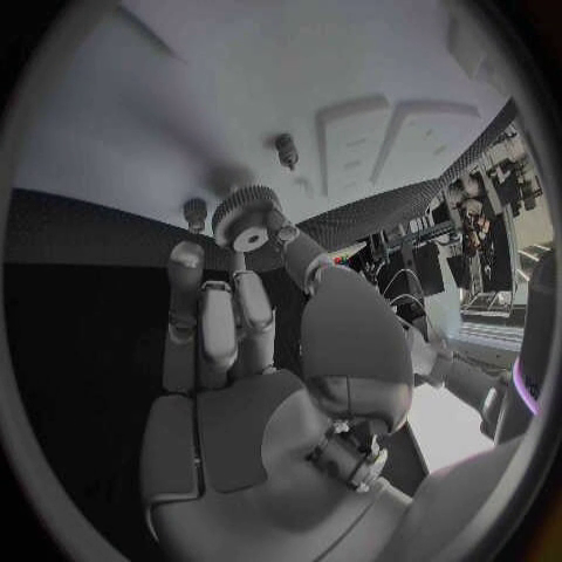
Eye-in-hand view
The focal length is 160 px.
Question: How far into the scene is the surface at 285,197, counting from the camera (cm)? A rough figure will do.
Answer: 17 cm.

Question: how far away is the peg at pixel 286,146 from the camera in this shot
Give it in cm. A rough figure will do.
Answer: The camera is 9 cm from the peg at pixel 286,146.

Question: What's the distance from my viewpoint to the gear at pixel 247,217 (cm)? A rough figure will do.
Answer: 12 cm or so.

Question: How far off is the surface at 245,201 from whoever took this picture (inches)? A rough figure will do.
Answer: I'd say 4 in.

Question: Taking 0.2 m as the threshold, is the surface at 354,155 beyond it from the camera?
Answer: no

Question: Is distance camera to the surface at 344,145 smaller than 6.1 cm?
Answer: no

